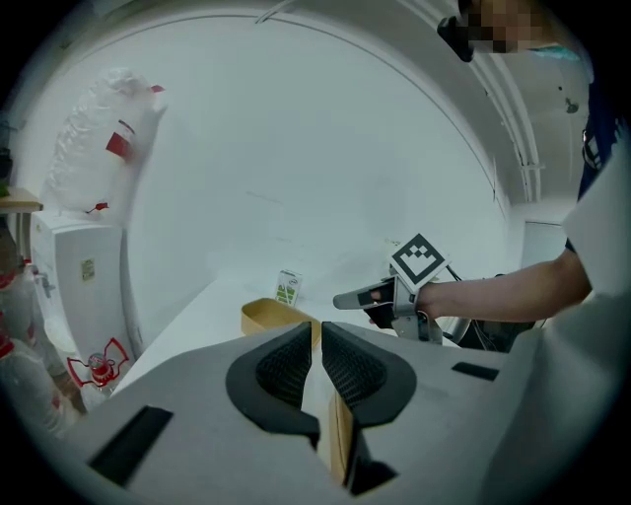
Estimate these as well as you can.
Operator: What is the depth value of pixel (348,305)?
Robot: 246mm.
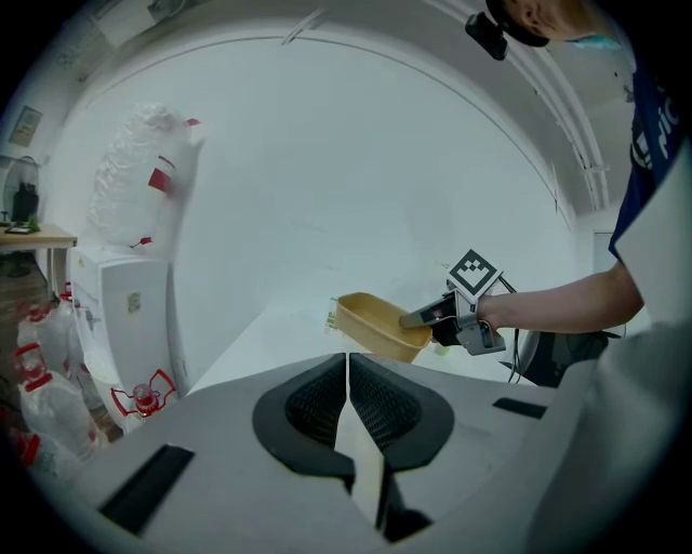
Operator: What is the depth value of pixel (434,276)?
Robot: 626mm.
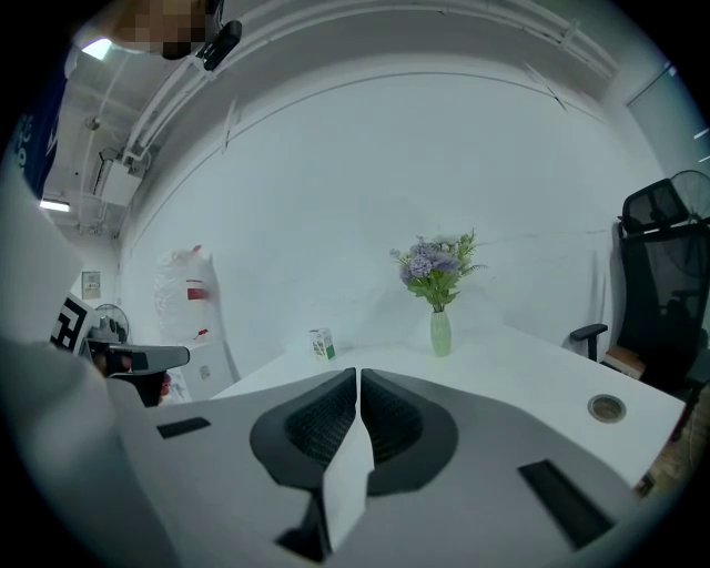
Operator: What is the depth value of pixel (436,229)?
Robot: 563mm.
